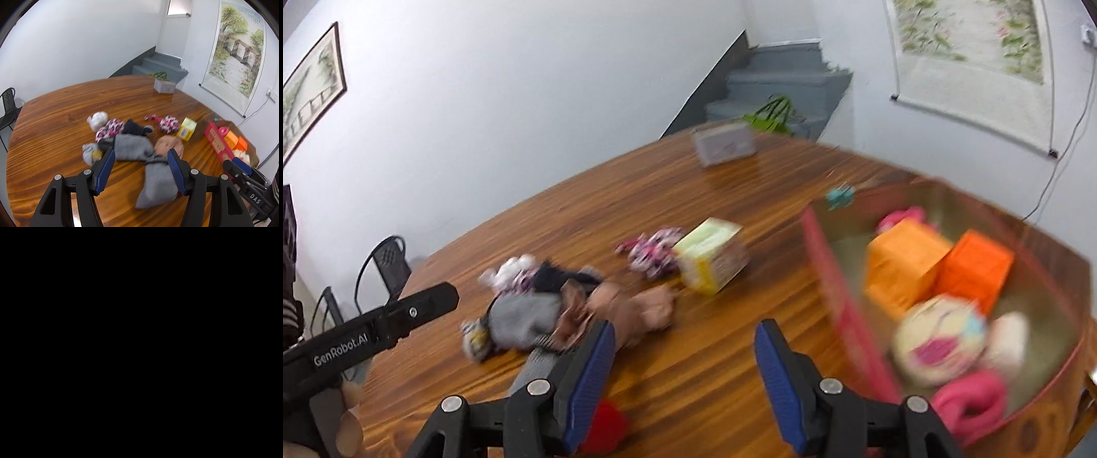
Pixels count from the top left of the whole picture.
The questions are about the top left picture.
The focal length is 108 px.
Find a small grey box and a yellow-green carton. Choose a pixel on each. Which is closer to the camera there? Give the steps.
Small grey box: pixel (165, 86), depth ~ 55.6 cm
Yellow-green carton: pixel (186, 129), depth ~ 29.9 cm
Comparison: 29.9 < 55.6
Closer: yellow-green carton
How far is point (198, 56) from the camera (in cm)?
116.1
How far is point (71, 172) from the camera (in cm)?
18.6
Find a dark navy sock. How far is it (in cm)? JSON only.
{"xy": [136, 129], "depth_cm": 26.6}
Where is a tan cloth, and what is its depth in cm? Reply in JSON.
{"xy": [170, 144], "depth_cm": 21.7}
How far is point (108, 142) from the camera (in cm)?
21.4
